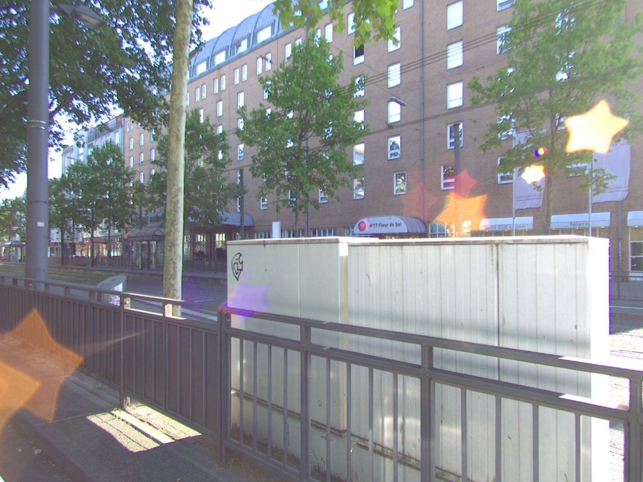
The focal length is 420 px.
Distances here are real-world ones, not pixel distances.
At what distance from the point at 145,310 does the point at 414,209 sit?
24.8 m

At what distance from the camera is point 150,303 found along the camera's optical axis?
11093 millimetres

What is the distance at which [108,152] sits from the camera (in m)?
38.7

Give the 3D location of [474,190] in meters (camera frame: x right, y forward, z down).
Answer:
(10.22, 28.93, -3.27)

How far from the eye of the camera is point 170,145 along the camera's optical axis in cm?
418

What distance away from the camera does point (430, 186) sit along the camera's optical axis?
3093 cm

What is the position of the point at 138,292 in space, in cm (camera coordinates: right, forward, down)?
(-795, 1800, 215)

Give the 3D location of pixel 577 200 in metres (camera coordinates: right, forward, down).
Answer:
(14.67, 25.07, -2.26)

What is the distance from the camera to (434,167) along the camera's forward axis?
30.8m

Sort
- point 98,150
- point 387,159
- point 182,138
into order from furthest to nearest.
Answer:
1. point 98,150
2. point 387,159
3. point 182,138

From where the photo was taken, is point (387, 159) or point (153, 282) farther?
point (387, 159)

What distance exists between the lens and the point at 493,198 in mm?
28117

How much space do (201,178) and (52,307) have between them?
24.4 m

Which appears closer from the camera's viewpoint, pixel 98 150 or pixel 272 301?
pixel 272 301

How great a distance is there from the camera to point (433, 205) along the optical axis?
101 feet

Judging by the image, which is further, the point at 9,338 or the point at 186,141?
the point at 9,338

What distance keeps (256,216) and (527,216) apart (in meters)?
25.7

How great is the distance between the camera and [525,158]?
1424cm

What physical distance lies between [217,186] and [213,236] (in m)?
20.8

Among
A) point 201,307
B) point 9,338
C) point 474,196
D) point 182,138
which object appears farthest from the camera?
point 474,196

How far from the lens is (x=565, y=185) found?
25452mm

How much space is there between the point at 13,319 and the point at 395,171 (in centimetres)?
2954

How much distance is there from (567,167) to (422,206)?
749 inches
